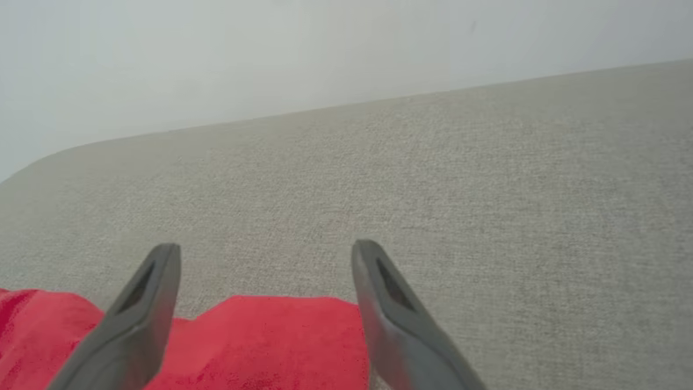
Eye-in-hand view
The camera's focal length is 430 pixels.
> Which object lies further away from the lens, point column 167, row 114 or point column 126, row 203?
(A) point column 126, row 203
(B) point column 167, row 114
(B)
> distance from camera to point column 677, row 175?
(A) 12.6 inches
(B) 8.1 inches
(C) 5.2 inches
(B)
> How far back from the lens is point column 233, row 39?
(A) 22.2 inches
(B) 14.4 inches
(A)
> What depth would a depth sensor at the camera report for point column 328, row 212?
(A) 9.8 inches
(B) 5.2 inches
(A)
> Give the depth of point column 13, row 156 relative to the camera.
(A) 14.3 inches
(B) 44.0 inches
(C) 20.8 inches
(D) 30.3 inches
(D)
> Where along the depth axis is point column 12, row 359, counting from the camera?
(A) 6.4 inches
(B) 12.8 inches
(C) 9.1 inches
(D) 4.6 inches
(A)
